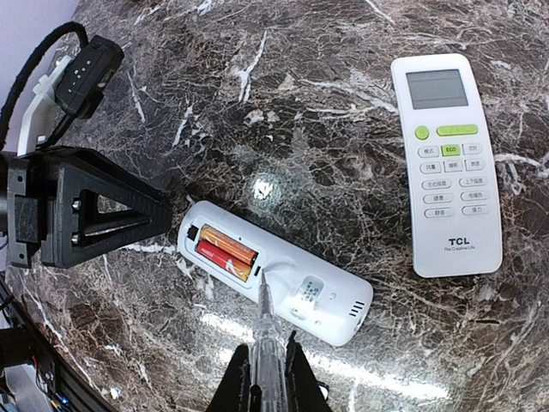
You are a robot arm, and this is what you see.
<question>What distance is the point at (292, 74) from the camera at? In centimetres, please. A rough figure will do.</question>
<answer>The point at (292, 74) appears at a camera distance of 21 cm.</answer>
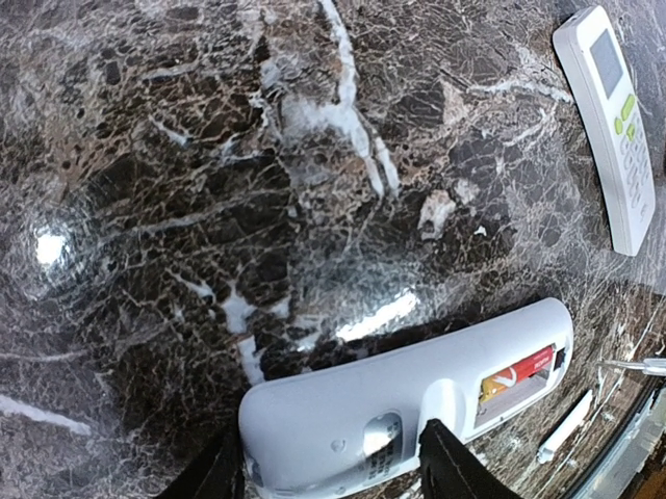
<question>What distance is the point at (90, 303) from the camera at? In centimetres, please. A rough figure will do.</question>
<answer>The point at (90, 303) appears at a camera distance of 7 cm.</answer>
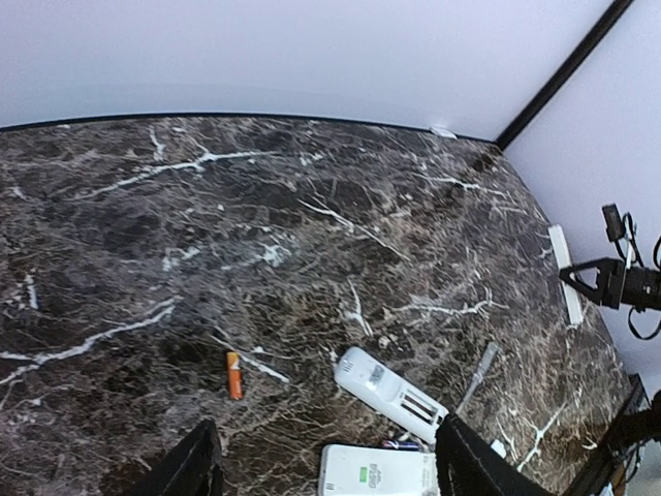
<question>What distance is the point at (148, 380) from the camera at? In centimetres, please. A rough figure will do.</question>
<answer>The point at (148, 380) appears at a camera distance of 27 cm.</answer>
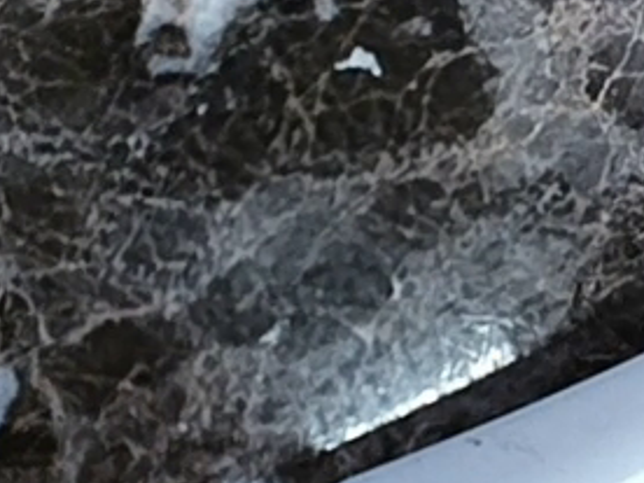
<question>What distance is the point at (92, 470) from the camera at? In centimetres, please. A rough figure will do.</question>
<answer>The point at (92, 470) appears at a camera distance of 9 cm.</answer>
